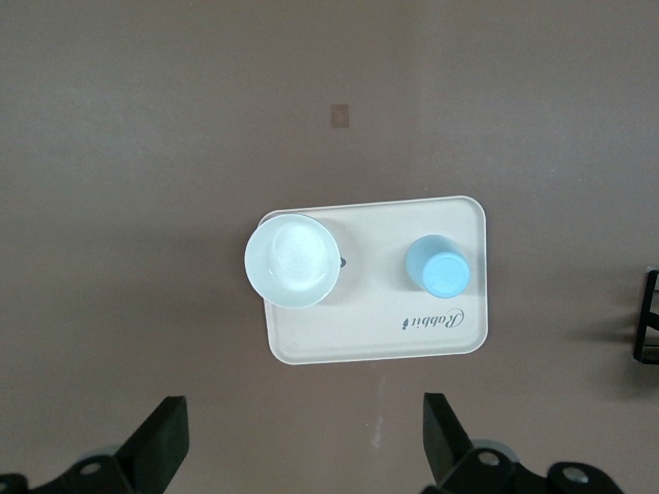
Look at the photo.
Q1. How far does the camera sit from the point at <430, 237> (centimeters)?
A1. approx. 52.7 cm

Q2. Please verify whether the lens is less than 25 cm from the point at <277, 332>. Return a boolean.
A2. false

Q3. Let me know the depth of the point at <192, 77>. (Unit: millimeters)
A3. approx. 514 mm

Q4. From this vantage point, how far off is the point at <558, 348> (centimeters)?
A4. approx. 55.7 cm

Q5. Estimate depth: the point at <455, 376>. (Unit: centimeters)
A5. approx. 56.9 cm

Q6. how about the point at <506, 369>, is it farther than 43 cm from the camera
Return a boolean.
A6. true

